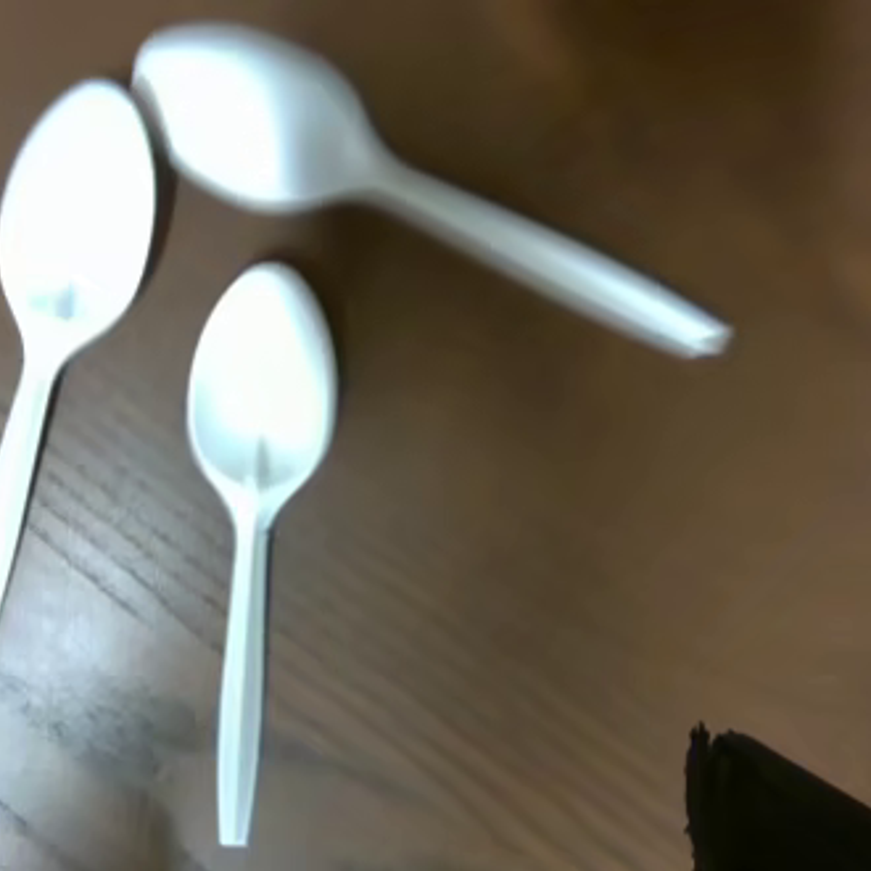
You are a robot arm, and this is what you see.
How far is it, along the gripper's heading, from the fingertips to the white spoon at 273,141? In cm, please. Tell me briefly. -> Along the tool axis, the white spoon at 273,141 sits beyond the tool tip by 16.4cm.
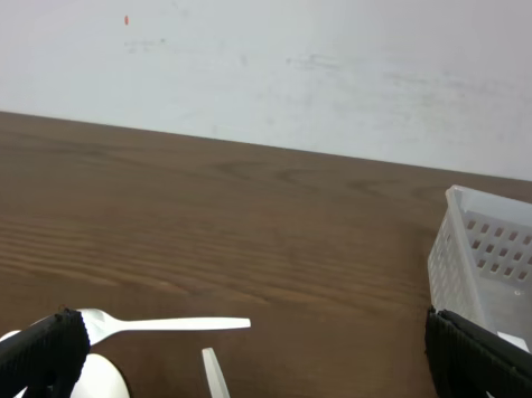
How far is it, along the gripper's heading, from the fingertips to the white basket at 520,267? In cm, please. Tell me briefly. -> Along the tool axis, the white basket at 520,267 sits beyond the tool tip by 21.2cm.
